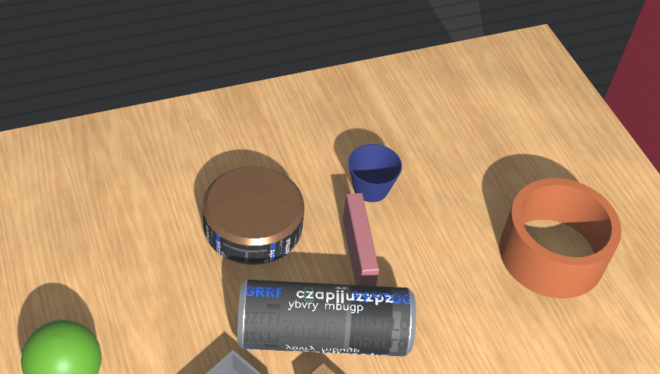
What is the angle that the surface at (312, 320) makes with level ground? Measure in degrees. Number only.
38
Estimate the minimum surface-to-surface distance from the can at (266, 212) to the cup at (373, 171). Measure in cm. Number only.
4.9
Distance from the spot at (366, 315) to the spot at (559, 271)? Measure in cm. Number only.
17.2
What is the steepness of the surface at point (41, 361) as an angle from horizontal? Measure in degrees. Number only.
37
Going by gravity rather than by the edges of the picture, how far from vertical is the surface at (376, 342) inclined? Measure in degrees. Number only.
19
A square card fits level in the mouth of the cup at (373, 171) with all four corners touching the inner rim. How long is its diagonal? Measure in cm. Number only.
4.5
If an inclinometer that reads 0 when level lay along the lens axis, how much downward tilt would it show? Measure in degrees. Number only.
50
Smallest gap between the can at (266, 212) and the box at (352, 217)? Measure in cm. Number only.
3.6
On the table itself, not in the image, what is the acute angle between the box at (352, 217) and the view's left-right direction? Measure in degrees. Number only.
82
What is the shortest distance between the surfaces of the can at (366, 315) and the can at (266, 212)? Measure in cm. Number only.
3.6
